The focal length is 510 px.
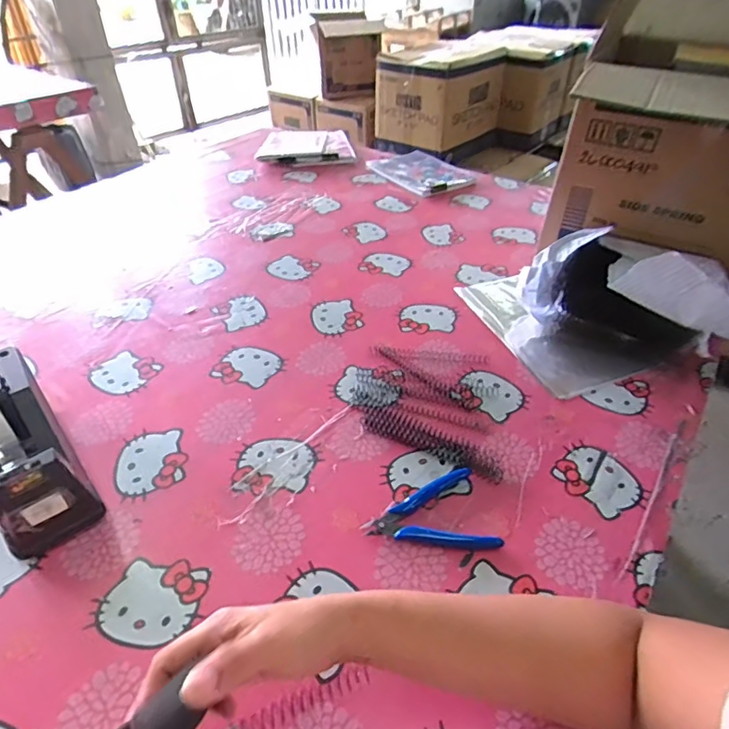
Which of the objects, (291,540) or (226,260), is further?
(226,260)

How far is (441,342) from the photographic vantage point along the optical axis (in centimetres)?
69.4

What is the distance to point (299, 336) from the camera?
0.706 meters

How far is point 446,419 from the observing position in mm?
577

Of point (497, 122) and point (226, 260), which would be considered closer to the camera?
point (226, 260)

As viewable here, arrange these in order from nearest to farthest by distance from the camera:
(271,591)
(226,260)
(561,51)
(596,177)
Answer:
(271,591), (596,177), (226,260), (561,51)

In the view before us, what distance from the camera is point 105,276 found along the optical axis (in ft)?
2.715

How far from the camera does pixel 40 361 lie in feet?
2.172

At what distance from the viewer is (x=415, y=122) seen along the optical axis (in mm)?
2001

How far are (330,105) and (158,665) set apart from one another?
7.971 feet

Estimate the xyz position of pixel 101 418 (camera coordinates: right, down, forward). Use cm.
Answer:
(-30.2, 6.2, 58.8)

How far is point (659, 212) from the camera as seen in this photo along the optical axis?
26.58 inches

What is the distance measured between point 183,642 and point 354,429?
11.88 inches

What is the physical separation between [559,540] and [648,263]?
323 mm

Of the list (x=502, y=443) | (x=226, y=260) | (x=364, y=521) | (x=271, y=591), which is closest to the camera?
(x=271, y=591)

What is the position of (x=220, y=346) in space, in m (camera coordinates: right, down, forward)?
(-0.194, -0.024, 0.690)

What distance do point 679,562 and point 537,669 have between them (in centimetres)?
124.5

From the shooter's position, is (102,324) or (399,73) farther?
(399,73)

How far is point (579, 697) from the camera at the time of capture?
338mm

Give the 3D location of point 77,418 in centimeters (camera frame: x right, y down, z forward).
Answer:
(-33.0, 6.2, 58.9)

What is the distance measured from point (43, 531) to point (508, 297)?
24.45 inches

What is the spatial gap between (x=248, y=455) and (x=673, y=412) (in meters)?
0.481

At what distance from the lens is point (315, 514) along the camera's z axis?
0.495 meters
